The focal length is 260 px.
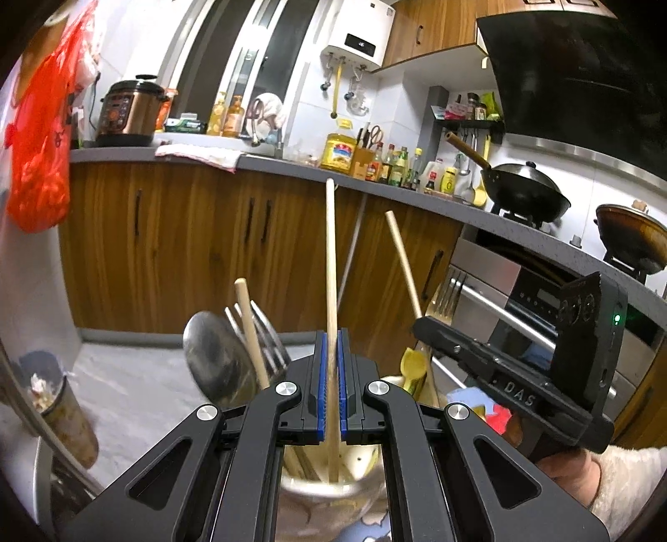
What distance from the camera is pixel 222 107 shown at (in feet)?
3.449

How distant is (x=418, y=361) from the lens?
0.643 ft

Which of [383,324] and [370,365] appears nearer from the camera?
[370,365]

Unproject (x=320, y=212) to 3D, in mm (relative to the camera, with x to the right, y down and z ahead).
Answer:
(-49, -236, 940)

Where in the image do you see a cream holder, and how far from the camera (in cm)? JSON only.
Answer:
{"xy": [354, 471], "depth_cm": 18.5}

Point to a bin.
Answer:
(63, 413)

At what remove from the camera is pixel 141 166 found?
0.586 meters

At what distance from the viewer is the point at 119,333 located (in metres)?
0.757

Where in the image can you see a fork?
[269, 338]

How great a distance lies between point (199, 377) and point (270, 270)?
892 millimetres

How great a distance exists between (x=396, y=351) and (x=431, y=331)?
2.236ft

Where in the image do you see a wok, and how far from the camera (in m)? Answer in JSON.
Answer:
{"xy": [525, 192], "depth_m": 0.592}

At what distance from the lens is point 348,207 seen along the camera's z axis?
0.981m

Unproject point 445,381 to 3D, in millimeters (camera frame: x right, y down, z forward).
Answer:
(285, 268, 570)

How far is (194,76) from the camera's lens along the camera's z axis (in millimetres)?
965

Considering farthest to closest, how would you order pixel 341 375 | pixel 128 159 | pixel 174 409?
pixel 174 409 → pixel 128 159 → pixel 341 375

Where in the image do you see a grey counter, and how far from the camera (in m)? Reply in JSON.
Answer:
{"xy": [292, 165], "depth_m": 0.797}

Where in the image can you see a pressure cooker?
[127, 113]

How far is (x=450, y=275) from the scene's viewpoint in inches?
24.90

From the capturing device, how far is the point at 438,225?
669 millimetres

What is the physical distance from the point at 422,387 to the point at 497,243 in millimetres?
544

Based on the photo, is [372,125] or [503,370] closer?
[503,370]

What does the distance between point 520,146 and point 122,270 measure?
171.0 centimetres
